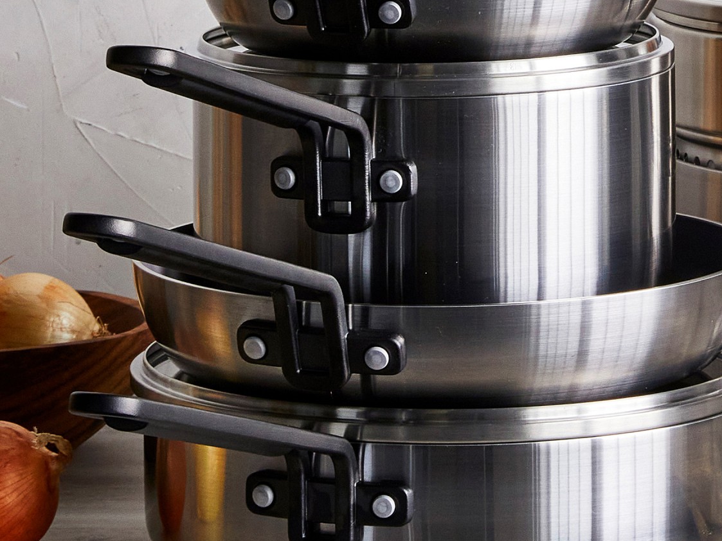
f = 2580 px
Q: Checking: how far is the black pot handle at pixel 271,492 from my camera right now?
A) 61 centimeters
B) 107 centimeters
A: B
Q: Give the 3D distance separating the black pot handle at pixel 271,492 and the pot rim at pixel 469,424.
A) 9 centimeters
B) 4 centimeters
C) 18 centimeters
A: A
Q: How far is the stainless steel saucepan at pixel 447,493 away from the point at 478,241?
A) 2 centimeters
B) 11 centimeters
C) 5 centimeters
A: B
Q: The stainless steel saucepan at pixel 447,493 — depth?
A) 72 centimeters
B) 106 centimeters
A: B
Q: what is distance of the pot rim at pixel 469,424 to the camera
A) 59 centimeters
B) 18 centimeters
C) 107 centimeters
D) 33 centimeters
A: C
Q: Camera distance of the point at 600,360?
A) 108 centimeters
B) 72 centimeters
A: A
Q: I'm wondering how far the point at 600,360 is from the point at 627,240.
A) 12 centimeters
B) 6 centimeters
A: B
Q: Can you tell how far the point at 627,240 is from the camera?
A) 112 centimeters
B) 55 centimeters
A: A
